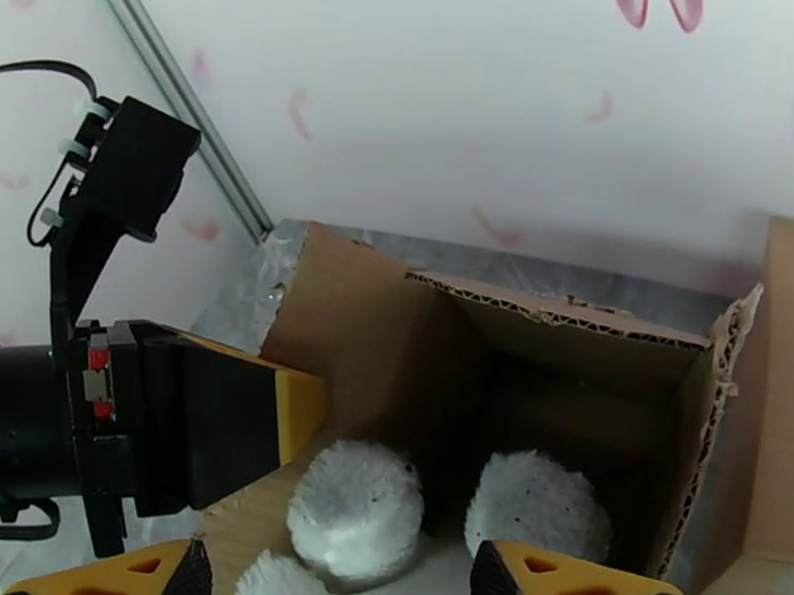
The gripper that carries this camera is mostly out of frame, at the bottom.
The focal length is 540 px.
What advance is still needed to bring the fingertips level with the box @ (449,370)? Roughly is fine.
17 cm.
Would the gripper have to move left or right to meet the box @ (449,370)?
Right.
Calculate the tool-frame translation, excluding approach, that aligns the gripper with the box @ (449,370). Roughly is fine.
6 cm right; 8 cm down.
